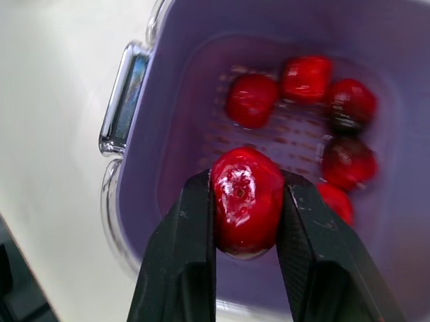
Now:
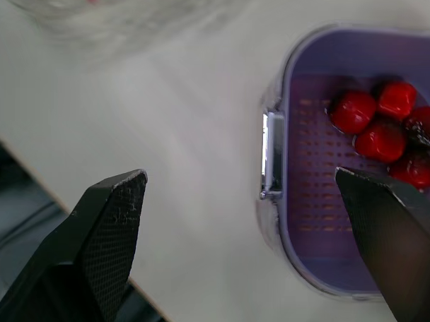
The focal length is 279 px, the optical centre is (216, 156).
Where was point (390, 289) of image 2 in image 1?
on the gripper
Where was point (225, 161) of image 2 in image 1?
hidden
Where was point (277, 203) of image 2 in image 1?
[117, 161]
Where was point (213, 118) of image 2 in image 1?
hidden
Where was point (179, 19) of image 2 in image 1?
out of view
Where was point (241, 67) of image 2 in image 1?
hidden
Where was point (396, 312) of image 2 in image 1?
on the gripper
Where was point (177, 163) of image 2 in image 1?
[78, 109]
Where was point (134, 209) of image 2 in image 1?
on the gripper
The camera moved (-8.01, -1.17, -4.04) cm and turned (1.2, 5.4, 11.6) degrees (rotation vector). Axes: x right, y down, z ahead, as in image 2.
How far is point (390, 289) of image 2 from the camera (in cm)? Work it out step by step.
Match in image 1: it moves with the camera, so can't triangulate
Depth ≈ 7.2 cm
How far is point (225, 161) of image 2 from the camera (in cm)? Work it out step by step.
Match in image 1: hidden, so can't triangulate
Depth ≈ 21.3 cm
